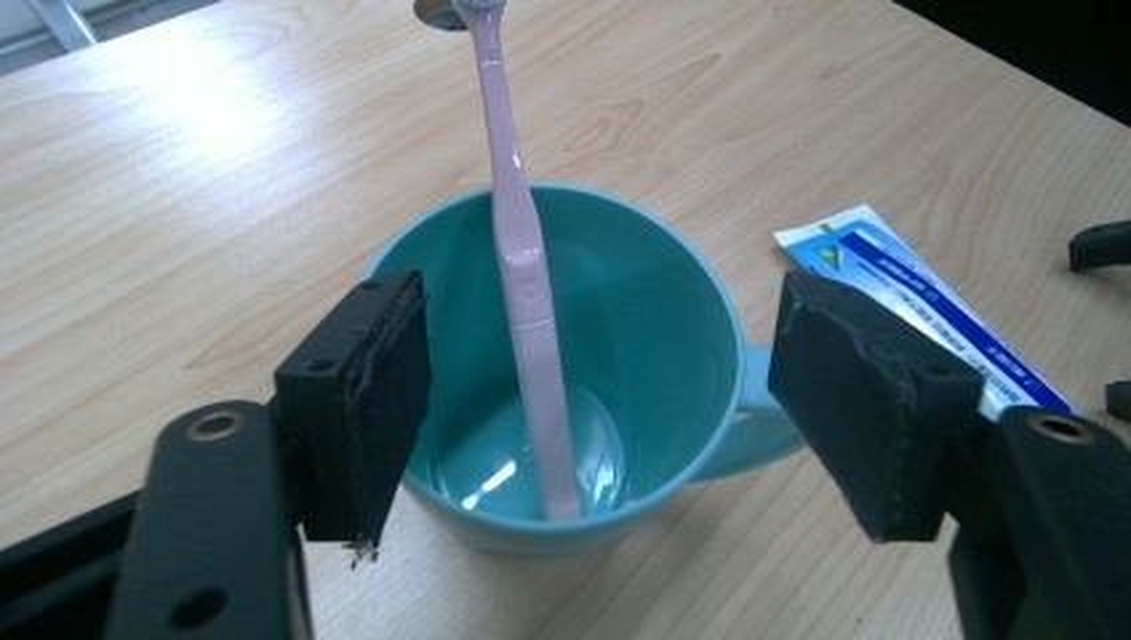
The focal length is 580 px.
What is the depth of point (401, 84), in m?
0.314
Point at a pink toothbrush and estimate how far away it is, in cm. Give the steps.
Location: (521, 246)
Opposite edges: (501, 261), (543, 254)
Size in the image = sqrt((543 - 501)^2 + (261 - 254)^2) = 43 px
Physical size: about 1.1 cm
Distance = focal length * physical size / size in the image = 580 * 1.1 / 43 = 14.8 cm
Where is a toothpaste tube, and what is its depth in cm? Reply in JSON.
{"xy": [849, 249], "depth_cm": 26.5}
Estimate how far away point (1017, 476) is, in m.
0.063
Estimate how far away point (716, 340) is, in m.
0.141
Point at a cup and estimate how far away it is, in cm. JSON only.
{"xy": [676, 417], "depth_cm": 16.5}
